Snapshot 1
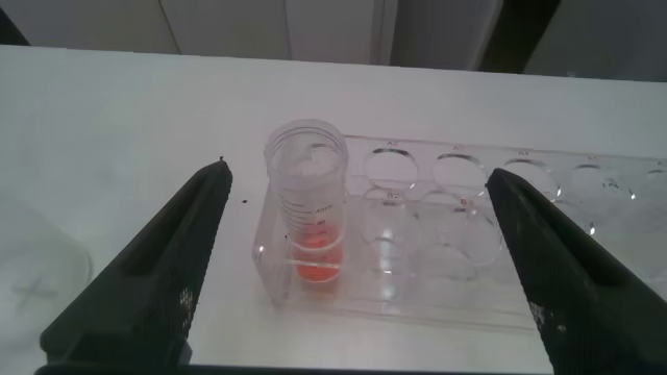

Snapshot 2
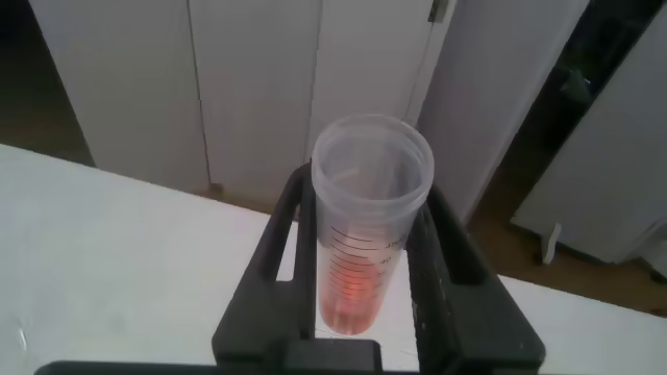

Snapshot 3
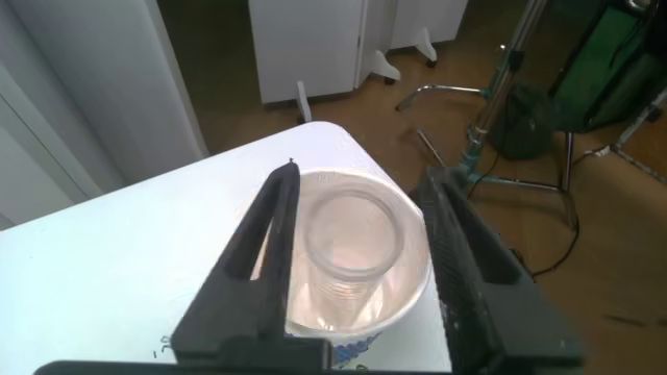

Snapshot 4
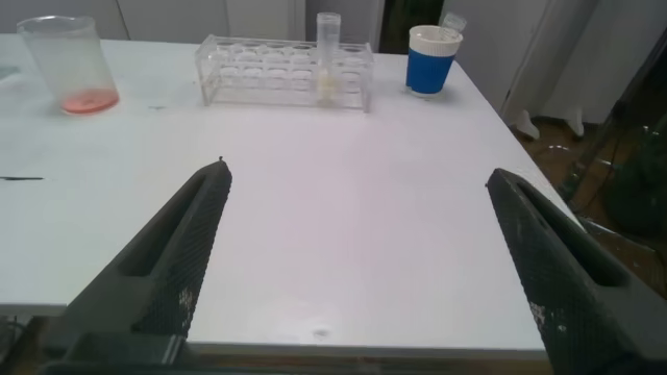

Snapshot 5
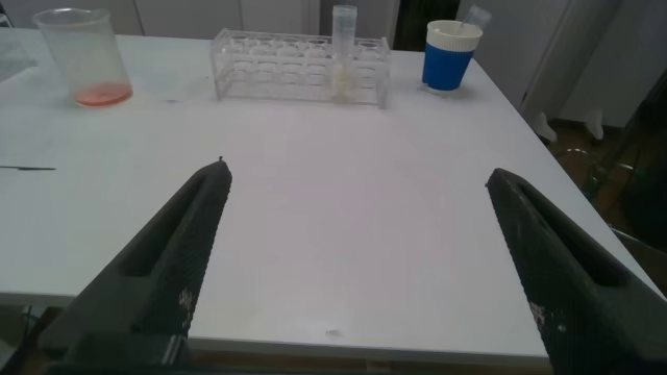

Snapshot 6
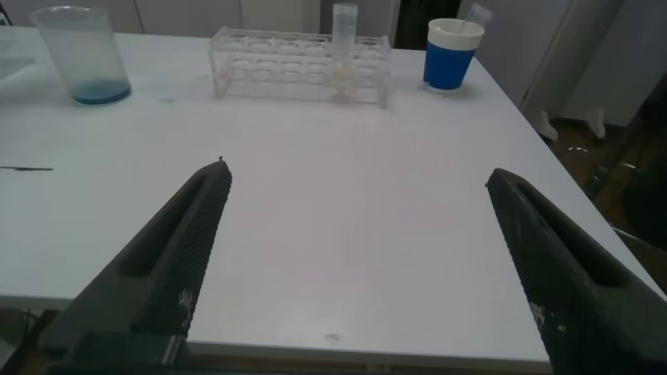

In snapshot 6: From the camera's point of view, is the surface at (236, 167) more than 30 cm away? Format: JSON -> {"result": true}
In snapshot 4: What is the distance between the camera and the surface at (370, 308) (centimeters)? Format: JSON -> {"result_cm": 25.8}
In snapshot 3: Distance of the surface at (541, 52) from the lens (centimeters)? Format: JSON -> {"result_cm": 184.7}
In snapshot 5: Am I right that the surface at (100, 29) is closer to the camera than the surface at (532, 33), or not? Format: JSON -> {"result": true}
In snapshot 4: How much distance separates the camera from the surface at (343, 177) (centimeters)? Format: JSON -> {"result_cm": 37.7}
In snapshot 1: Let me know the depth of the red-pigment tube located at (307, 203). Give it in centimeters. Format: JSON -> {"result_cm": 15.2}
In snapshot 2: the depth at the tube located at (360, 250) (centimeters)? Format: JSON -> {"result_cm": 10.6}
